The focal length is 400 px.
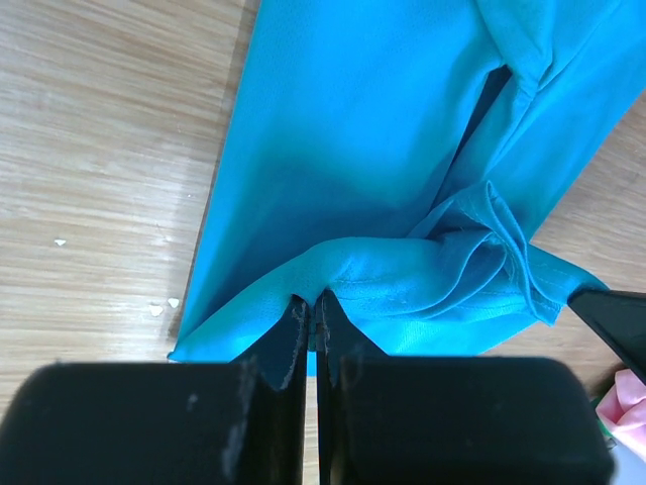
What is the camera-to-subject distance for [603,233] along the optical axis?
30.5cm

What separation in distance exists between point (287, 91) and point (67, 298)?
0.478ft

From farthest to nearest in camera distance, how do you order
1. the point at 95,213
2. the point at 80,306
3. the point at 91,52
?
the point at 80,306, the point at 95,213, the point at 91,52

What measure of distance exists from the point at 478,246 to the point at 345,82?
0.101m

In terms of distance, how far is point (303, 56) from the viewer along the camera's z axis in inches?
6.23

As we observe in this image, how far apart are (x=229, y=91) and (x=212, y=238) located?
0.224ft

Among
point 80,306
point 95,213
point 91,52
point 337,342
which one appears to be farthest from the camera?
point 80,306

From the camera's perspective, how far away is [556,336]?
38.5 centimetres

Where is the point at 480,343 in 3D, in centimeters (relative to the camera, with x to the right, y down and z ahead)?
(9.5, 5.9, 23.9)

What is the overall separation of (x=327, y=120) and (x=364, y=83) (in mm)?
23

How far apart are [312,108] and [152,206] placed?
0.276 feet

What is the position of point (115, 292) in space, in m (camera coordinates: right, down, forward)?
(-0.106, 0.024, 0.200)

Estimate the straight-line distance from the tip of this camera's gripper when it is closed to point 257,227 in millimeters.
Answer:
58

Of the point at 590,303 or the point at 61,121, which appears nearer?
the point at 61,121

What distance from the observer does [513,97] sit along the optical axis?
0.187 meters

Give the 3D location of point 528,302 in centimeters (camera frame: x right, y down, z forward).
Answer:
(10.7, 3.0, 20.7)

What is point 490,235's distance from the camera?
189 millimetres

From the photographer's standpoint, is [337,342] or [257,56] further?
[257,56]

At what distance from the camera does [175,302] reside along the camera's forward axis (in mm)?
215

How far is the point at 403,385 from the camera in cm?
3.2

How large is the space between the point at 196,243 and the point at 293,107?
0.269 ft

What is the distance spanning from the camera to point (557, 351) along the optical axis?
0.404 m

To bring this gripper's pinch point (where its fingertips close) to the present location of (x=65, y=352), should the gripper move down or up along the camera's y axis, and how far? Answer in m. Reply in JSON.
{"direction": "down", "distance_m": 0.040}

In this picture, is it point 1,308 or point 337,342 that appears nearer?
point 337,342

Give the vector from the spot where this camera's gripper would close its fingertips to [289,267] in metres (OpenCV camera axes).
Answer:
(-0.011, -0.009, 0.014)

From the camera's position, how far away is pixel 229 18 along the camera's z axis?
145mm

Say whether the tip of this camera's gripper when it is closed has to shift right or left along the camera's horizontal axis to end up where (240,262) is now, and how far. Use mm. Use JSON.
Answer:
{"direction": "left", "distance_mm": 39}
